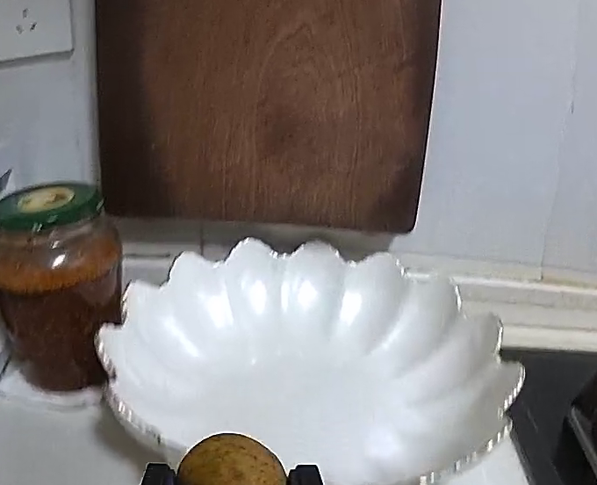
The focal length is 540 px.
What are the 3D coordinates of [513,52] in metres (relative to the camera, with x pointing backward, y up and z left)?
(-0.430, 0.172, -0.189)

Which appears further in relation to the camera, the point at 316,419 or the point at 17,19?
the point at 17,19

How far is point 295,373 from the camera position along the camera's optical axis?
413mm

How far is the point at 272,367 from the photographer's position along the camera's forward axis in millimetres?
417

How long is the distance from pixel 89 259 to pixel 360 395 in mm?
222

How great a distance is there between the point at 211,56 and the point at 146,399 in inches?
10.29

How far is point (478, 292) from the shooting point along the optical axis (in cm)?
51.0

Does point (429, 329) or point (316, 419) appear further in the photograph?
point (429, 329)

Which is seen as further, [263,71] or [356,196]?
[356,196]

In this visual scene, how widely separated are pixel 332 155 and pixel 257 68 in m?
0.091

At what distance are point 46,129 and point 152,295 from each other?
0.193 meters

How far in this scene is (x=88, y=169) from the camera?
46.7 centimetres

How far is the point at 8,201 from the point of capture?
0.349 m

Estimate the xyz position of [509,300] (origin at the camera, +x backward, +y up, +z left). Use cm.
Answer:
(-51.4, -5.1, -21.3)

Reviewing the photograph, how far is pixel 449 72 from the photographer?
43.9cm

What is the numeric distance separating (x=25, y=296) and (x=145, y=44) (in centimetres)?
21.5

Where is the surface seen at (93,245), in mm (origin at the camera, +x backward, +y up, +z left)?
(-356, 1, 141)

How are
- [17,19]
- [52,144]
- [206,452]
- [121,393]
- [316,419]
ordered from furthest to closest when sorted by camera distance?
[52,144]
[17,19]
[316,419]
[121,393]
[206,452]

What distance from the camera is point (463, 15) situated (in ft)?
1.373

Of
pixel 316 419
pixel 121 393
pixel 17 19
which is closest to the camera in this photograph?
pixel 121 393

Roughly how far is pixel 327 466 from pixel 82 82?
14.54 inches

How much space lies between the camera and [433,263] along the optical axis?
513 mm

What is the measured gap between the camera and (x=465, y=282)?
0.508 metres
